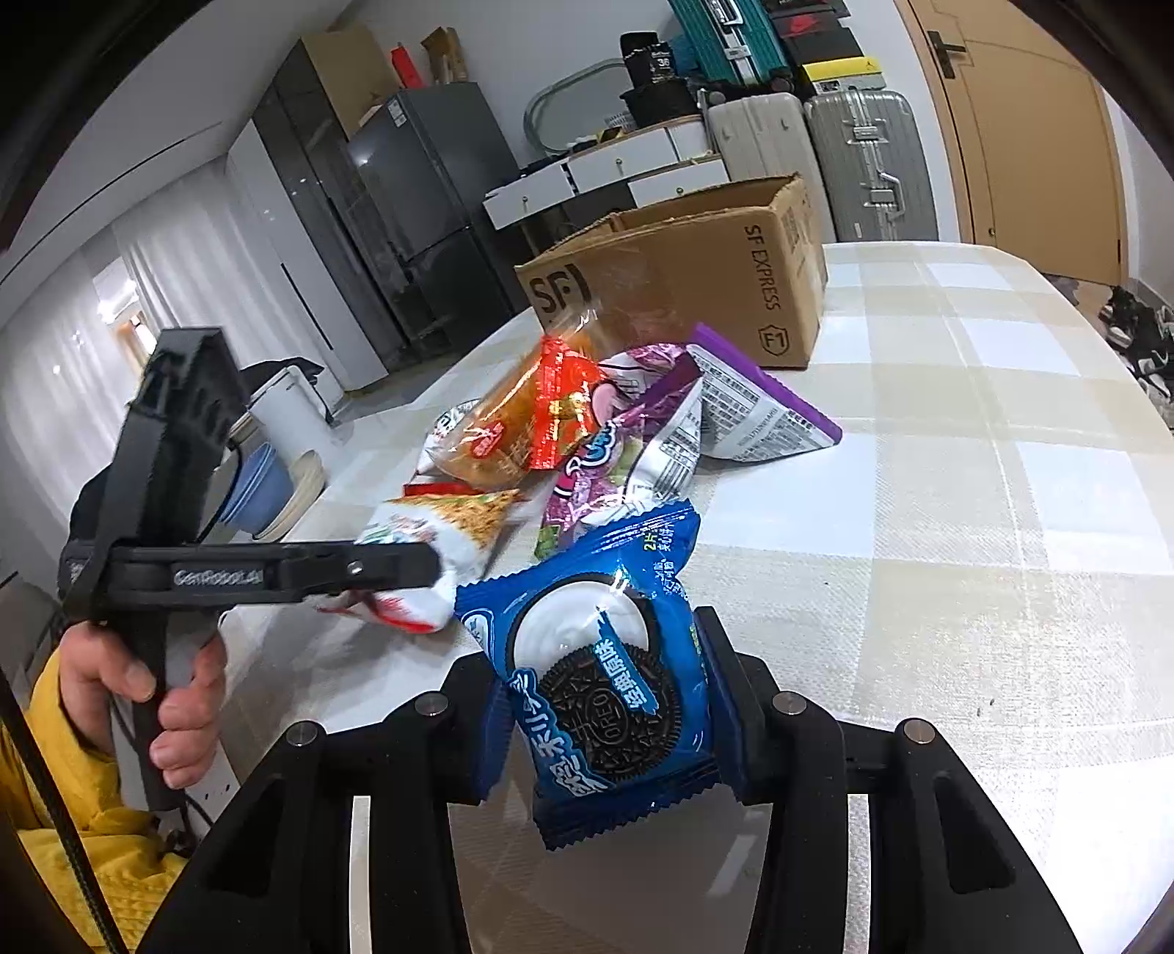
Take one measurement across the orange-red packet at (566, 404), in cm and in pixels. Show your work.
Real span ≈ 3.4 cm
Edges: (536, 402), (609, 409)
Span in the image = √((609 - 536)² + (409 - 402)²) = 73 px
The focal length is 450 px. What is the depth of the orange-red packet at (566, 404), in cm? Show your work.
Distance = focal length · real span / span in the image = 450 · 3.4 / 73 = 21.0 cm
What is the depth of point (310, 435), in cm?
86.1
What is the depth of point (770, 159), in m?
1.026
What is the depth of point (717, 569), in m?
0.168
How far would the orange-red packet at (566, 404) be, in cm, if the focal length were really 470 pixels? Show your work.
Distance = focal length · real span / span in the image = 470 · 3.4 / 73 = 21.9 cm
